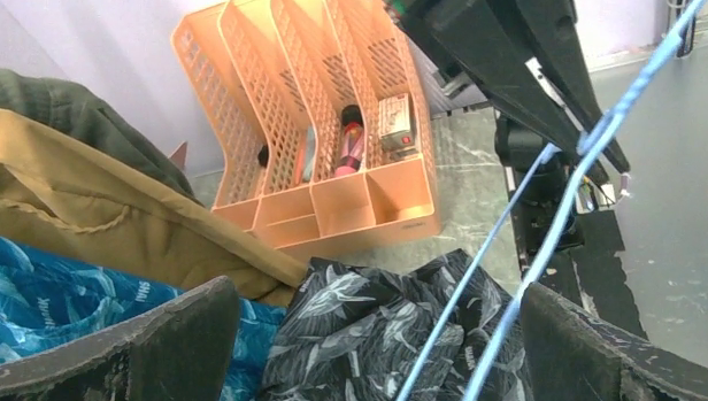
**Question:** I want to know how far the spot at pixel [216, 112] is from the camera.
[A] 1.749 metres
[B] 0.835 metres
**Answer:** [B]

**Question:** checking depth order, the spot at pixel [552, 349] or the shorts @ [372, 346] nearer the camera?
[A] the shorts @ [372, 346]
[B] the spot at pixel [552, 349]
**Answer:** [B]

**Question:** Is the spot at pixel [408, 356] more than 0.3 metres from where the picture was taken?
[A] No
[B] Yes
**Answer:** [B]

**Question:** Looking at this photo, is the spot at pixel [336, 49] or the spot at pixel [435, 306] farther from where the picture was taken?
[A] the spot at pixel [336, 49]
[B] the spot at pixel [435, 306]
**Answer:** [A]

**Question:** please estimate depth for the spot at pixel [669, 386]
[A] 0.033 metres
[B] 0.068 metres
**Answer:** [B]

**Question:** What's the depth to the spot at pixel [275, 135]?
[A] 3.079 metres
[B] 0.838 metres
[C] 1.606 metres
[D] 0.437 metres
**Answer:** [B]

